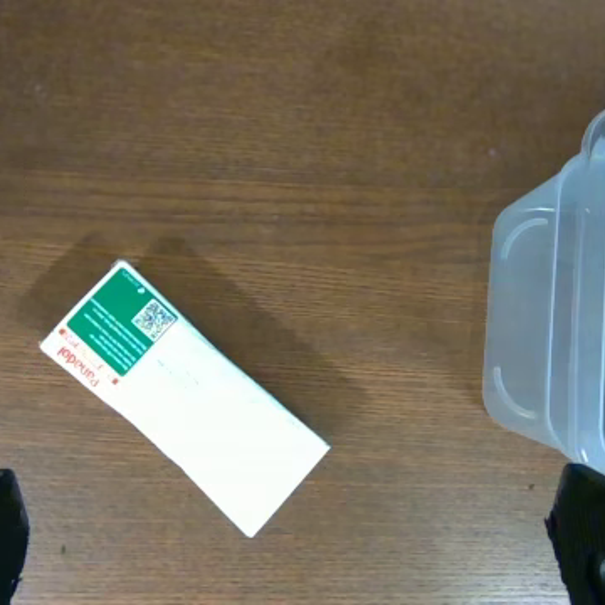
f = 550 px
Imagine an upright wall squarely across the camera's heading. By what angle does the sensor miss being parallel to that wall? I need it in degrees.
82
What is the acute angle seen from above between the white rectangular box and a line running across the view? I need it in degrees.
42
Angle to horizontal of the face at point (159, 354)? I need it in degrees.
1
